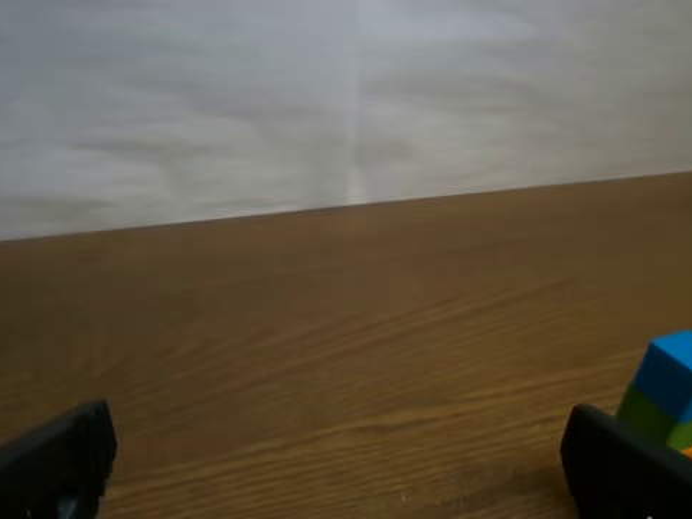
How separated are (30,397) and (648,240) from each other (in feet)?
2.34

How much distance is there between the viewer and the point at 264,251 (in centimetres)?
55.6

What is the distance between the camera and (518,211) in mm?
703

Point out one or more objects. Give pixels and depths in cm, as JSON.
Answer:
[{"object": "green cube", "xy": [658, 418], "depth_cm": 22.4}, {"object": "pale wall", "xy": [315, 103], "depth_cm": 60.5}, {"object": "blue cube", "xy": [689, 372], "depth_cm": 20.5}]

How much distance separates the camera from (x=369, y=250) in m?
0.57

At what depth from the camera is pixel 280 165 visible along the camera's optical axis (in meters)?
0.63

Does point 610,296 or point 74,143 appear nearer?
point 610,296

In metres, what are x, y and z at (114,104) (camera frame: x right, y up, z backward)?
(-0.266, 0.178, -0.528)

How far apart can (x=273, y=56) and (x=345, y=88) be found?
0.10 m

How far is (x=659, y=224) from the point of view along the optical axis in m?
0.68

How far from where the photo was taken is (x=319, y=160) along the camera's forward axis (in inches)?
25.44

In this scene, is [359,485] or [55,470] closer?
[55,470]

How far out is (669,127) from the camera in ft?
2.74

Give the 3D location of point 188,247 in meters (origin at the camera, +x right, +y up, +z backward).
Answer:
(-0.190, 0.015, -0.556)

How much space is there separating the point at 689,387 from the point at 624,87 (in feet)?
2.33

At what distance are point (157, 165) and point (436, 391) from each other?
432mm

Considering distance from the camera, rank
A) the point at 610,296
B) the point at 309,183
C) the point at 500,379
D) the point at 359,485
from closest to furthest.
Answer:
1. the point at 359,485
2. the point at 500,379
3. the point at 610,296
4. the point at 309,183

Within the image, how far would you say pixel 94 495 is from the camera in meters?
0.09
